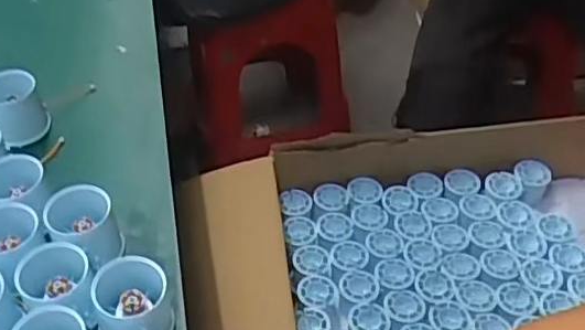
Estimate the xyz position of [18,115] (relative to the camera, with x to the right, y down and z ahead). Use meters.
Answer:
(-0.264, -0.048, 0.641)

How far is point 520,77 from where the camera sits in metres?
1.978

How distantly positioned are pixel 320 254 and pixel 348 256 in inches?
1.71

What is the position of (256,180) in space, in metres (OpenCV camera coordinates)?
(-0.056, 0.024, 1.045)

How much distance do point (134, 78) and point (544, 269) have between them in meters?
0.649

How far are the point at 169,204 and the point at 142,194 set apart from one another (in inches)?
0.99

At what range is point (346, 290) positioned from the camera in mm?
983

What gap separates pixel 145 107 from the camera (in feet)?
2.280

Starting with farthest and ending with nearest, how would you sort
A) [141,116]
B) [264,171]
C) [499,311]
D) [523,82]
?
[523,82]
[264,171]
[499,311]
[141,116]

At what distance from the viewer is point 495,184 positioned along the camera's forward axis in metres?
1.136

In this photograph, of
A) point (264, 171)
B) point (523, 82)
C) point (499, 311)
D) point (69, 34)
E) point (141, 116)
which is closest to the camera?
point (141, 116)

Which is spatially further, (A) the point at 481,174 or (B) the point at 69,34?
(A) the point at 481,174

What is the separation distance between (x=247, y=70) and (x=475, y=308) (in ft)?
3.940

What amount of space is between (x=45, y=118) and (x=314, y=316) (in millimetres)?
475

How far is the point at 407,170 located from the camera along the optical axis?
115.9 centimetres

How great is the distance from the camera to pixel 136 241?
0.554 m

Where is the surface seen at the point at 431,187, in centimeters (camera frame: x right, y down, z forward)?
(23.1, 3.7, 114.7)

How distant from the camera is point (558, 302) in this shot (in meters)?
0.975

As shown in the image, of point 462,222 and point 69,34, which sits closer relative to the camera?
point 69,34

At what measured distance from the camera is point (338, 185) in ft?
3.743

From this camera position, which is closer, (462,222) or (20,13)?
(20,13)

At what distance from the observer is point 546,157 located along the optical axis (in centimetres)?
118.6

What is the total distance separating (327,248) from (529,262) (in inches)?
11.64
